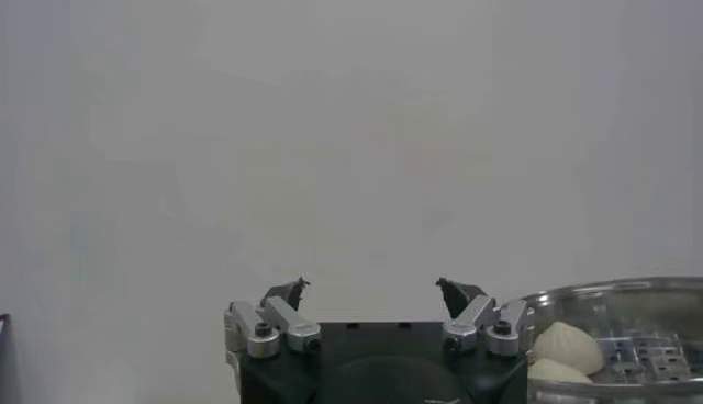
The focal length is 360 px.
1. Check whether the distance from the camera to the surface at (548, 348) is below 24 cm.
[A] No
[B] Yes
[A]
2. How much distance separates the camera from the surface at (34, 289)?
[A] 69.3 cm
[B] 130.8 cm
[A]
3. Please give distance of the surface at (191, 289) from the surface at (34, 289).
[A] 62.4 cm
[B] 30.8 cm
[B]
4. What's the range from the camera to the surface at (52, 269)?
[A] 110.4 cm
[B] 69.0 cm
[B]
5. Determine whether the surface at (562, 30) is positioned at a distance of less than 50 cm from the camera.
[A] No
[B] Yes
[A]
6. What's the range from the camera to the surface at (191, 289)?
[A] 35.2 cm
[B] 68.8 cm
[B]
7. Based on this photo, what's the distance between the surface at (446, 83) and the surface at (548, 348)?
[A] 9.8 cm
[B] 45.2 cm
[C] 21.0 cm
[B]
